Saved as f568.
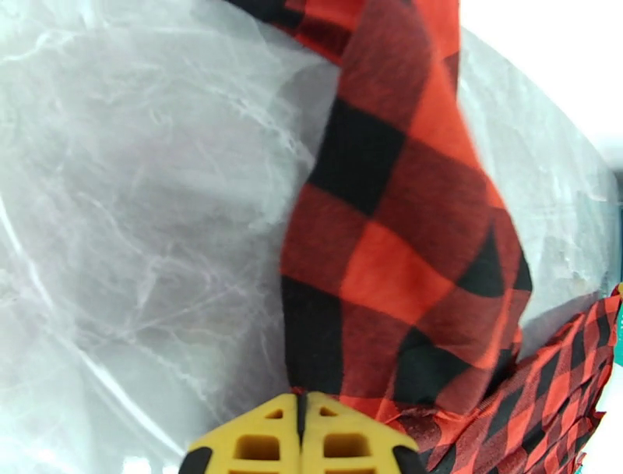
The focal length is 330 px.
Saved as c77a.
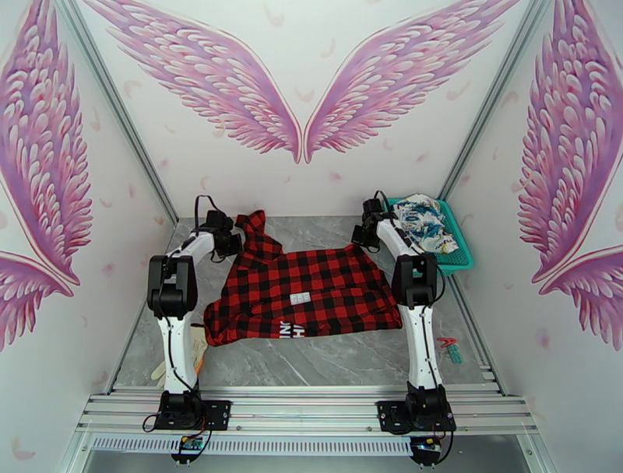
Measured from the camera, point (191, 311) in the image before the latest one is 11cm away.
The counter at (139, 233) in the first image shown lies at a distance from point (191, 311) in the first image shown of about 3cm.
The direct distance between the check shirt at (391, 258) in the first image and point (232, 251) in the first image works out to 6cm.
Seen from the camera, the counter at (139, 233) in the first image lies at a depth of 10cm.
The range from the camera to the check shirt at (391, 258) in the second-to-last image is 13cm.
